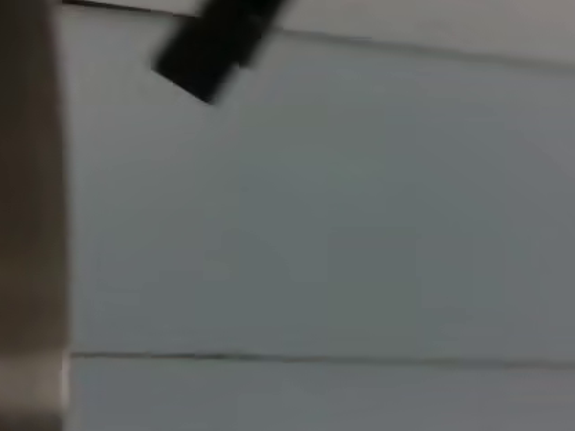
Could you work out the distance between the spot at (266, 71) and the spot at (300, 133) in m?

0.071 metres.

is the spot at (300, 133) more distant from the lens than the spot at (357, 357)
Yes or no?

Yes.

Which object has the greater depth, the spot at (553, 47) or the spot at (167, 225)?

The spot at (553, 47).

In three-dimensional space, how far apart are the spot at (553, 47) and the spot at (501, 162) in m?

0.118 metres.

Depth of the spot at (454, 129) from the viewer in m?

0.725 metres.

